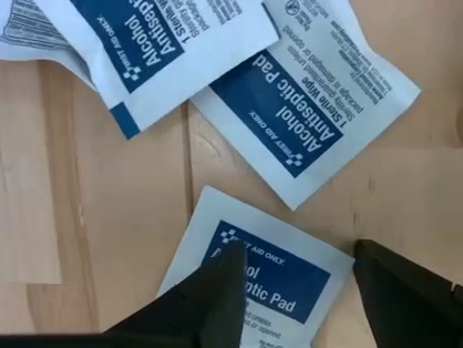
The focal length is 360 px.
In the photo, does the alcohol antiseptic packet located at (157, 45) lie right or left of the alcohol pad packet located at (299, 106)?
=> Left
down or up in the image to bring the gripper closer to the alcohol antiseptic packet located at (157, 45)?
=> Up
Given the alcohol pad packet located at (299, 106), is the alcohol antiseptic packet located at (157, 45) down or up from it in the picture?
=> Up
